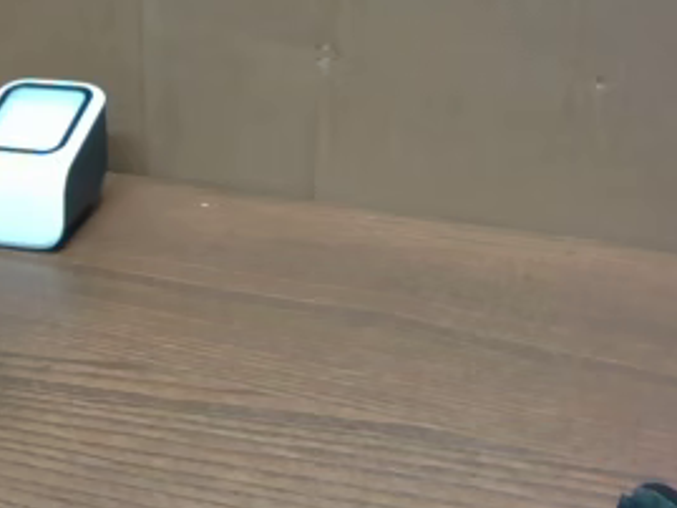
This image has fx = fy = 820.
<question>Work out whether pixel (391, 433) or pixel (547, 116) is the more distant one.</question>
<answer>pixel (547, 116)</answer>
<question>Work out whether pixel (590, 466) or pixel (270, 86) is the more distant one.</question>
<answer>pixel (270, 86)</answer>
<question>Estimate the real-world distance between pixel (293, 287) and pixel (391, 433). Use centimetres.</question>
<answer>14.9</answer>
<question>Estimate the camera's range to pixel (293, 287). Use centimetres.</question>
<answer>52.7</answer>
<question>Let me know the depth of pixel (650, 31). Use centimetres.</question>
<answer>55.6</answer>
